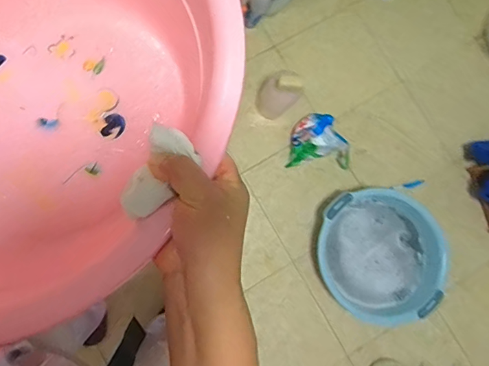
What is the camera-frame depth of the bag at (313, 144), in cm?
138.9
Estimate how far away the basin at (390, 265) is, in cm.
128.0
